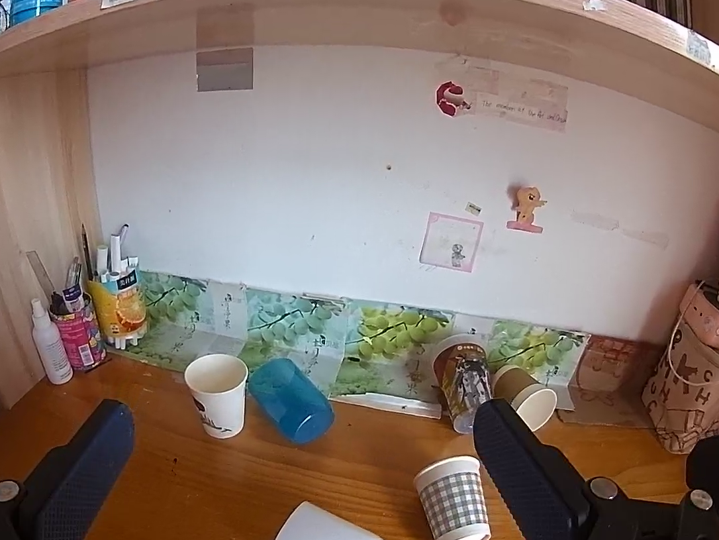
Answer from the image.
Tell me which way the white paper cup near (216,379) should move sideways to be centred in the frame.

right

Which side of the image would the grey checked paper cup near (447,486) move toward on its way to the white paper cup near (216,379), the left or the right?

left

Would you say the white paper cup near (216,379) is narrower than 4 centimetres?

nope

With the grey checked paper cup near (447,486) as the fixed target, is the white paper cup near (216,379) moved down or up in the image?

down

